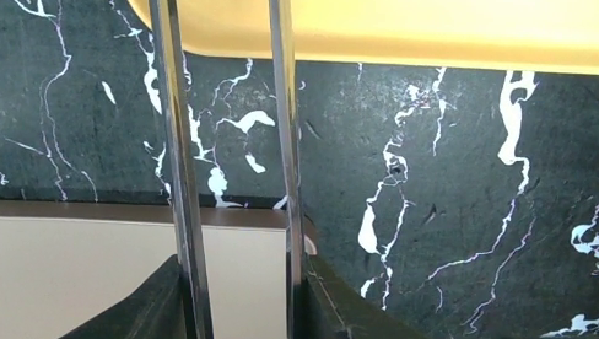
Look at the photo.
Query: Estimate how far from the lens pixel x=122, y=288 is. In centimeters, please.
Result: 26.8
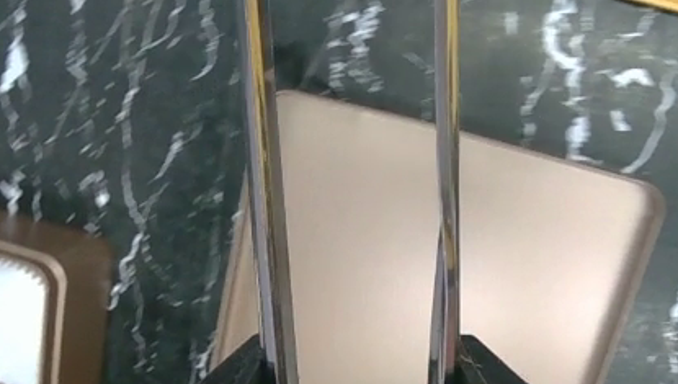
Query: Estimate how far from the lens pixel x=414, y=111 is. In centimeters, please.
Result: 35.7
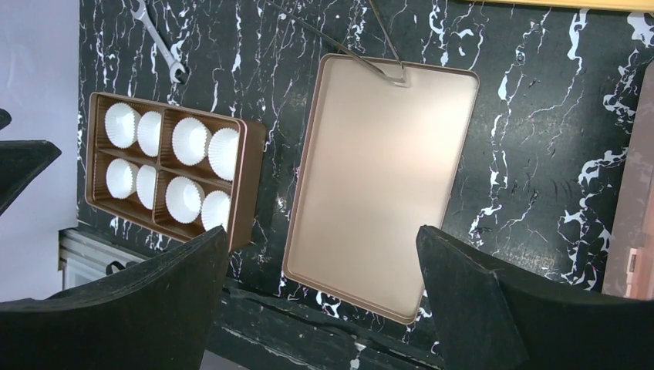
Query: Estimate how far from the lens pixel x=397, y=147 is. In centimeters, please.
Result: 42.6
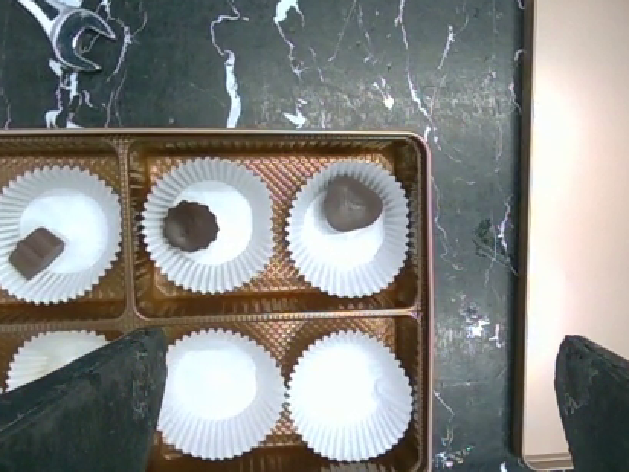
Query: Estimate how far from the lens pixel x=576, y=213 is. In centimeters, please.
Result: 41.7
